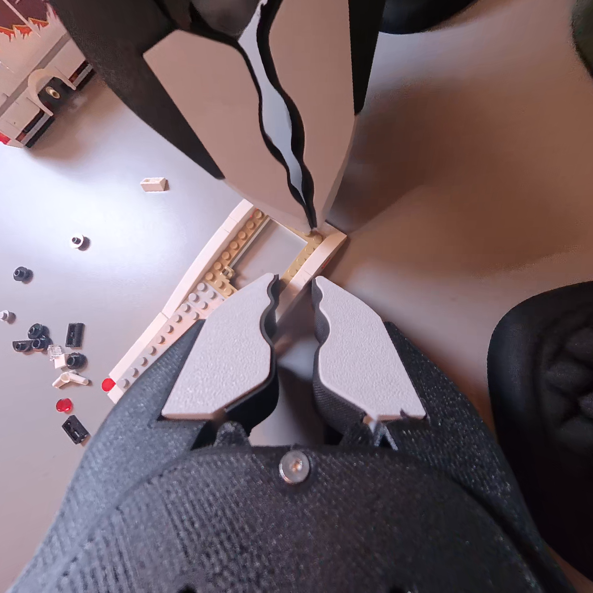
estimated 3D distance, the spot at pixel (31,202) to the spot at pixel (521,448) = 13.8 inches.
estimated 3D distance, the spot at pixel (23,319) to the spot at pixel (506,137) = 13.3 inches.
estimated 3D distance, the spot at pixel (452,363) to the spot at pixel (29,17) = 13.7 inches.
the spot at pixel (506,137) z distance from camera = 5.7 inches.
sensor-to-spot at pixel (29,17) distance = 6.7 inches.
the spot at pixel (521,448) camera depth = 4.2 inches.
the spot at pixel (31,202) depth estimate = 7.7 inches.
